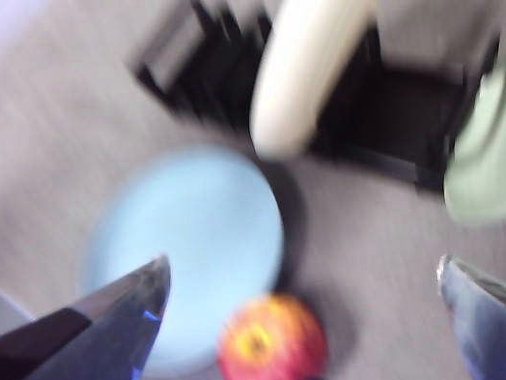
- What's the approach distance from the fingertips to the apple near [272, 344]? Answer in cm. A rough figure will do.
- approximately 11 cm
- Tell me the sideways offset of the blue plate near [188, 244] relative to the end effector. Answer in cm. A rough figure will do.
- left: 11 cm
- What left-right and up-down translation of the end effector aligns it with the apple near [272, 344], leaving depth alone? Answer in cm. A rough figure will do.
- left: 2 cm, down: 12 cm
- Guess how far the blue plate near [188, 244] is from the lens. Answer in cm. A rough figure will do.
- approximately 41 cm
